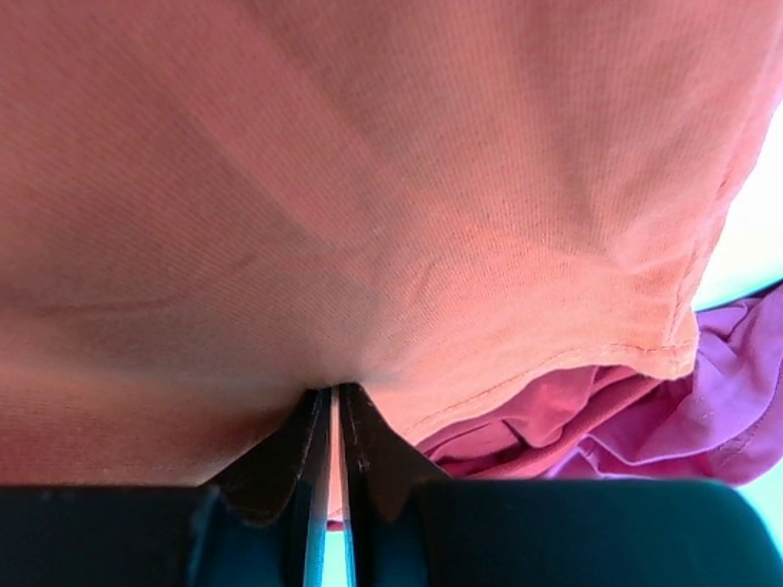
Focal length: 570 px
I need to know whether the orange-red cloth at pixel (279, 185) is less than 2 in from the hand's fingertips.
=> No
